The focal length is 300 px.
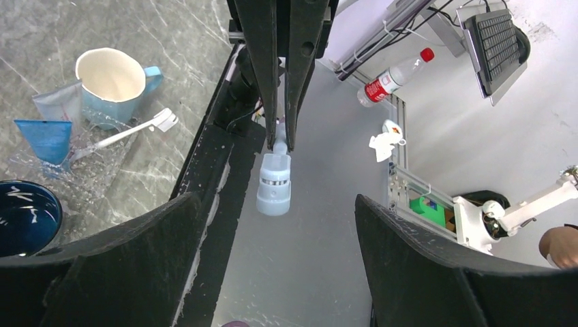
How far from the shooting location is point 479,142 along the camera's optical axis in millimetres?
1292

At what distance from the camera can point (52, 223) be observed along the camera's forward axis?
14.80 inches

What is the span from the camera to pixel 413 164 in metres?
1.531

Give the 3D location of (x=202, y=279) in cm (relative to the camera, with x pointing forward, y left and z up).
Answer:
(46.3, 13.5, -18.0)

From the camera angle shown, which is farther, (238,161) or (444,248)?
(238,161)

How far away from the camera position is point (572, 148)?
1.177 metres

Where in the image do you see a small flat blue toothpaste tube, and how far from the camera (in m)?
(41, 137), 0.312 m

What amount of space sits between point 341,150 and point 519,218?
527 millimetres

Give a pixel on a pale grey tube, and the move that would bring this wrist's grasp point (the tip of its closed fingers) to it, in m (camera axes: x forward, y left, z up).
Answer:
(57, 103), offset (0.165, 0.243, 0.085)

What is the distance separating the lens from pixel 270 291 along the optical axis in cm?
51.7

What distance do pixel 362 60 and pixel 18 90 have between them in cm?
72.9

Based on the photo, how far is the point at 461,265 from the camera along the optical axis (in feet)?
0.206

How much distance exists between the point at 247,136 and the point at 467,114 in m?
0.992

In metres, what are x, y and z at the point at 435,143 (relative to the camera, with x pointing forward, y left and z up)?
(1.365, -0.685, 0.103)

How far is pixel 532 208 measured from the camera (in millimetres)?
760

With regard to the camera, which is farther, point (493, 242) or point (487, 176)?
point (487, 176)

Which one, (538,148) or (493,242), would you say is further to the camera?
(538,148)

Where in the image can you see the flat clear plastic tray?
(91, 171)

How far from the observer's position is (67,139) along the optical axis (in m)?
0.330

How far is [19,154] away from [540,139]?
5.276 feet
